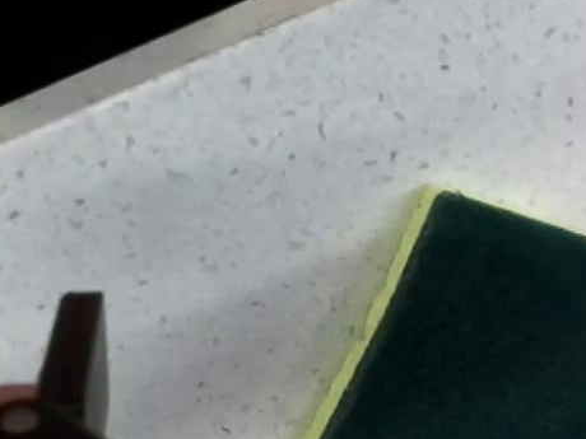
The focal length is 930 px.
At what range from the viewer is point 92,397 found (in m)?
0.13

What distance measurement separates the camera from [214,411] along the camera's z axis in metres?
0.26

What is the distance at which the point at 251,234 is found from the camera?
0.24 meters

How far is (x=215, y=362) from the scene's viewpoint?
0.25m

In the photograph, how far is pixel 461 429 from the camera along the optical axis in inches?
10.06

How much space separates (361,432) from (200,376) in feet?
0.15

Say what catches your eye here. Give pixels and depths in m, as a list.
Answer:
- scouring sponge (478,358): 0.248 m

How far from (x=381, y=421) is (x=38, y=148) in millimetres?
115

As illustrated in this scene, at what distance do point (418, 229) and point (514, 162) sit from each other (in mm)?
29

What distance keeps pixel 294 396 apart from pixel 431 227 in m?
0.06

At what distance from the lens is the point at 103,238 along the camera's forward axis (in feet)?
0.75

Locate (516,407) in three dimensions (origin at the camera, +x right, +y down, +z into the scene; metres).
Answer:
(0.058, 0.050, 0.254)

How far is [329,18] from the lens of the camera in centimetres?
21.7

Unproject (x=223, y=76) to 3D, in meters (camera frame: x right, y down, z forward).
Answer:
(-0.016, -0.033, 0.218)

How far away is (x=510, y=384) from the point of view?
25.2cm
